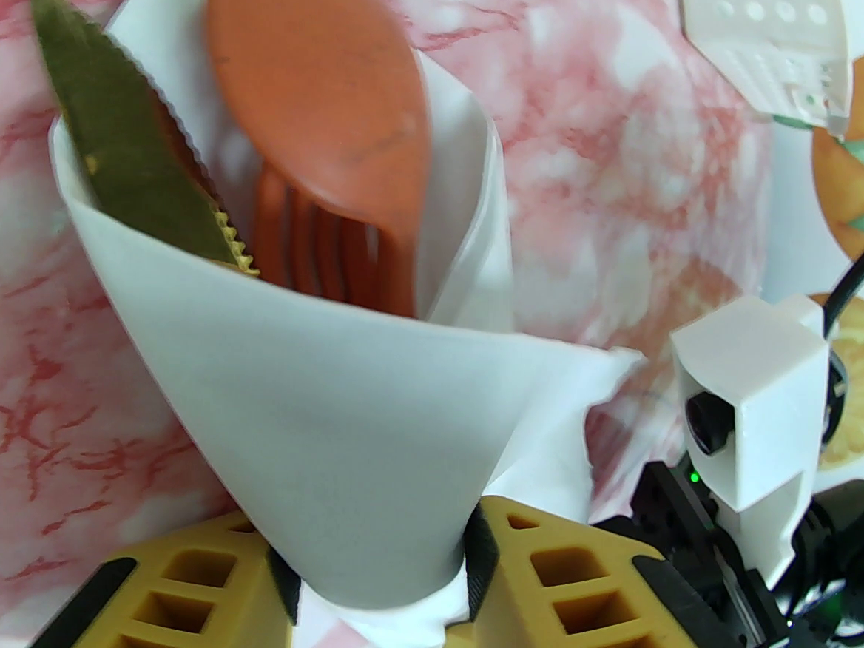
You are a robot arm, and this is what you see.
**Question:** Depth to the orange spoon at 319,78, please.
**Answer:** Around 0.060m.

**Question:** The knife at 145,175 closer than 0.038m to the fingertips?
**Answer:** Nope.

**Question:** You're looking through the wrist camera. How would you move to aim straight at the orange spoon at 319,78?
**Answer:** Left 0.002m / up 0.077m.

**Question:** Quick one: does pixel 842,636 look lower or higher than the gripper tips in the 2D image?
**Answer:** Lower.

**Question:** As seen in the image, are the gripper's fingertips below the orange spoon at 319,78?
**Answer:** Yep.

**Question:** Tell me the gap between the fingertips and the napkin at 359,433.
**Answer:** Around 0.042m.

